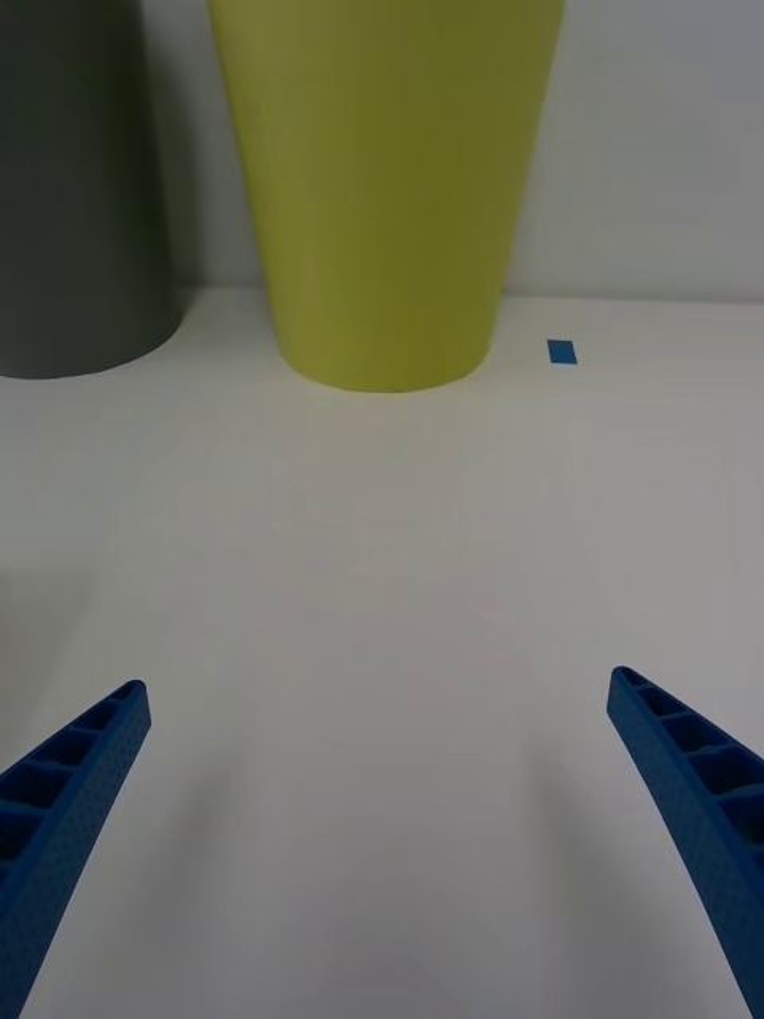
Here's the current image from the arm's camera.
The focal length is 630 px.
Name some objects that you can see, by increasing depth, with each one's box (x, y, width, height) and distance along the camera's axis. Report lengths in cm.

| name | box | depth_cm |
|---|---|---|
| yellow cup | [210, 0, 353, 392] | 30.7 |
| dark gray cup | [0, 0, 178, 377] | 40.2 |
| blue square sticker | [548, 339, 30, 27] | 46.1 |

